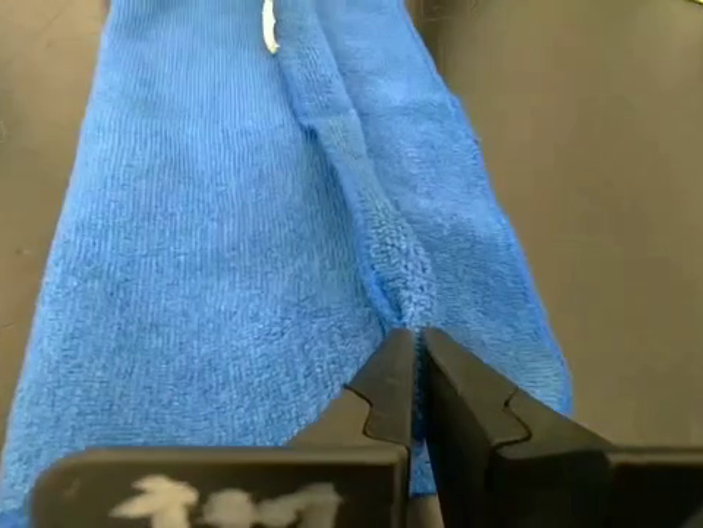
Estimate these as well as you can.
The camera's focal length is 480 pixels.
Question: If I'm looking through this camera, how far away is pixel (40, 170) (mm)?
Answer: 188 mm

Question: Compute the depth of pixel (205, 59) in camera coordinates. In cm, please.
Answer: 20.3 cm

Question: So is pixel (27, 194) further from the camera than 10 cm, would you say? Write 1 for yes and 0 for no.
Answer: 1

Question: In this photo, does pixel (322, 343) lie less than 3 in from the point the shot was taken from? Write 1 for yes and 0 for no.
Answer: 0

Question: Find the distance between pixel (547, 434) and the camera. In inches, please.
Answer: 2.3 in

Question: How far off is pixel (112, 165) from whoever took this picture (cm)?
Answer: 16.9 cm

